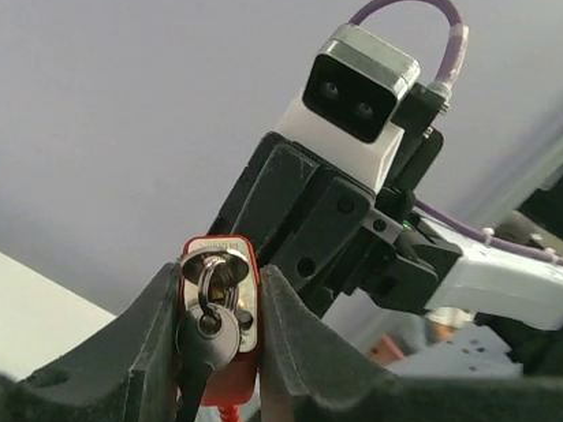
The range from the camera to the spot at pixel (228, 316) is 4.4 inches.
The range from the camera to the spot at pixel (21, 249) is 26.0 inches.
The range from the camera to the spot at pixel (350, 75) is 8.9 inches.
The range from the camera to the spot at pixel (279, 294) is 4.6 inches.
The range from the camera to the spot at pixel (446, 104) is 9.5 inches.
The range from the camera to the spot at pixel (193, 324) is 4.4 inches.
